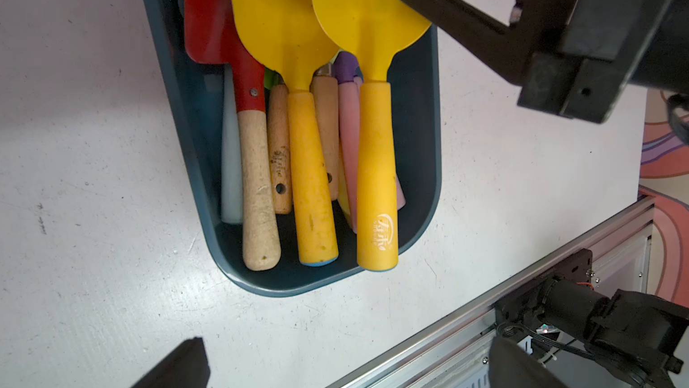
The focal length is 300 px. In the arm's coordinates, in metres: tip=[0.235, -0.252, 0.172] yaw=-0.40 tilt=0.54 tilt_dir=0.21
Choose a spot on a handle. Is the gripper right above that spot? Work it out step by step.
Handle: pixel (315, 222)
Spot straight below the gripper: (274, 251)
Offset right in the image ≈ 0.023 m
Offset up in the image ≈ 0.015 m
Image right, in the arm's axes = (cos(yaw), sin(yaw)) = (cos(-0.40), sin(-0.40)) = (0.921, -0.389)
Image up, in the arm's axes = (-sin(yaw), cos(yaw)) = (0.389, 0.921)
Move = offset right · image right + offset up · image up = 0.023 · (0.921, -0.389) + 0.015 · (0.389, 0.921) = (0.027, 0.005) m
New position = tip + move = (0.235, -0.252) + (0.027, 0.005) = (0.262, -0.247) m
Distance to move = √(0.027² + 0.005²) = 0.027 m
Lined up (within 0.02 m)? 0.027 ≥ 0.02, so no
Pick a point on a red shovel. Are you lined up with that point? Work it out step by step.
Red shovel: pixel (213, 43)
Spot straight below the gripper: (274, 251)
Offset right in the image ≈ -0.024 m
Offset up in the image ≈ 0.113 m
Image right, in the arm's axes = (cos(yaw), sin(yaw)) = (cos(-0.40), sin(-0.40)) = (0.921, -0.389)
Image up, in the arm's axes = (-sin(yaw), cos(yaw)) = (0.389, 0.921)
Move = offset right · image right + offset up · image up = -0.024 · (0.921, -0.389) + 0.113 · (0.389, 0.921) = (0.022, 0.113) m
New position = tip + move = (0.235, -0.252) + (0.022, 0.113) = (0.257, -0.139) m
Distance to move = √(0.022² + 0.113²) = 0.115 m
Lined up (within 0.02 m)? 0.115 ≥ 0.02, so no
